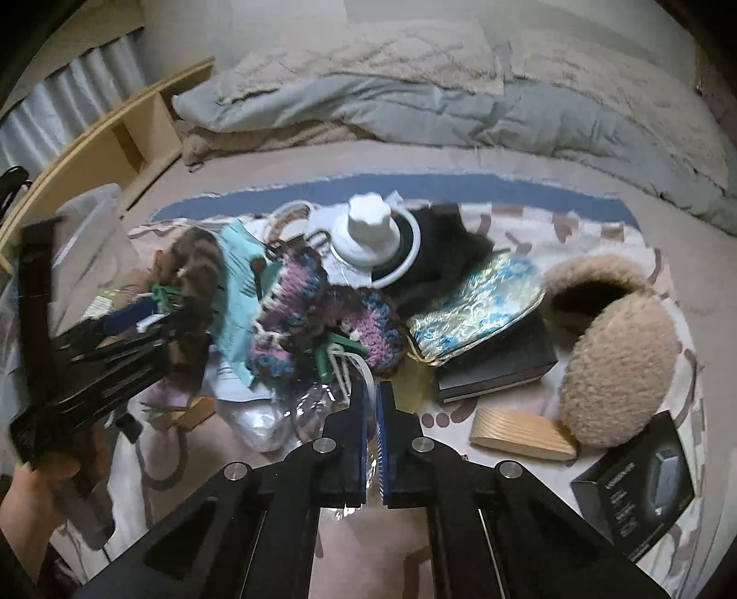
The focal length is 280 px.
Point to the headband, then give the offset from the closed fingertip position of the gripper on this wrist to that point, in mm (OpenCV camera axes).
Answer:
(194, 258), offset (-144, -84, 65)

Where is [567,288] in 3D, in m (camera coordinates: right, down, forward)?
(0.133, -0.019, 0.159)

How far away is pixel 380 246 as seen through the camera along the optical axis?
0.192 m

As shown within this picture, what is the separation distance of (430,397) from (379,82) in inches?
21.97

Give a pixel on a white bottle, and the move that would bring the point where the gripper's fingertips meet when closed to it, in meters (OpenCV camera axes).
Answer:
(369,235), offset (-0.002, -0.090, 0.052)

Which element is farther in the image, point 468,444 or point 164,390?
point 164,390

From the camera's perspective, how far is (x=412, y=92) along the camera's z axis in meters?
0.416

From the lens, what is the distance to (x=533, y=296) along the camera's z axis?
0.156m

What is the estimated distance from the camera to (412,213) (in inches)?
8.26

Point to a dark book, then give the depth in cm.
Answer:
(502, 364), 18.1 cm

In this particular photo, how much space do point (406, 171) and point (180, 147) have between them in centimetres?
84.7

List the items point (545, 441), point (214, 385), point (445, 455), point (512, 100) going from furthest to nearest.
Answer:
point (512, 100) > point (214, 385) > point (545, 441) > point (445, 455)

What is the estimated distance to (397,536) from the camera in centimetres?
16.1

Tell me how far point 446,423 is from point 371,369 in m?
0.087

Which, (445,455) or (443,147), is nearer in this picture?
(445,455)

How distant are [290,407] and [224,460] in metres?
0.111

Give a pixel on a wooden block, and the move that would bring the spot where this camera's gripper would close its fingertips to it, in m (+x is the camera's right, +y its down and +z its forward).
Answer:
[521, 433], offset (0.099, 0.041, 0.030)

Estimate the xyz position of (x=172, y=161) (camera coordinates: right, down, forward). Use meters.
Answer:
(-0.659, -0.516, 0.668)

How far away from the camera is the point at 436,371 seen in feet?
0.628

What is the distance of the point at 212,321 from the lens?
7.86 inches

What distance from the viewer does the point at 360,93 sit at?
1.432ft

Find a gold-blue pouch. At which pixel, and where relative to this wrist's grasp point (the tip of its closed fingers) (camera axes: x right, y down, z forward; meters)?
[479, 299], offset (0.068, -0.047, 0.044)

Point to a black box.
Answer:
[640, 489]
